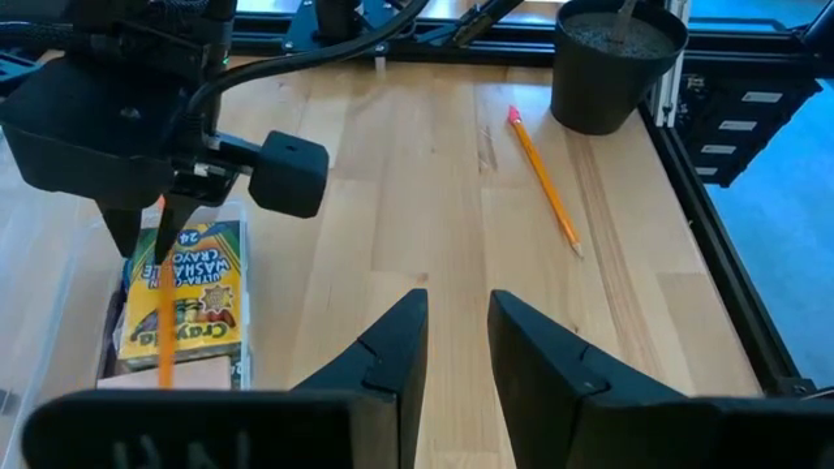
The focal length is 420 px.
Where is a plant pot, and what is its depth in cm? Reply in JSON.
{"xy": [603, 82], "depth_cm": 38.9}
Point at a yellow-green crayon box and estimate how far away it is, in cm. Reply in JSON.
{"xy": [210, 293], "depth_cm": 28.0}
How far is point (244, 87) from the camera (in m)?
0.484
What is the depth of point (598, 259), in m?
0.352
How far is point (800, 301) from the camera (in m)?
1.251
